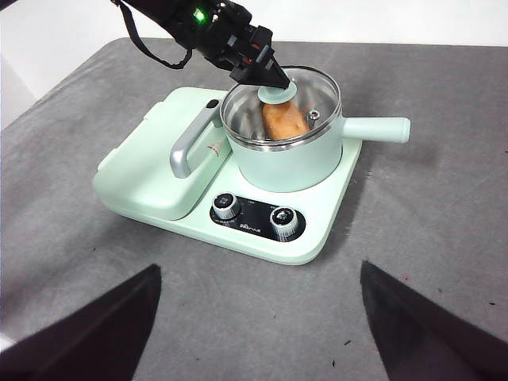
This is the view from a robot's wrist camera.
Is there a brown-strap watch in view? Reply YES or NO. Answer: NO
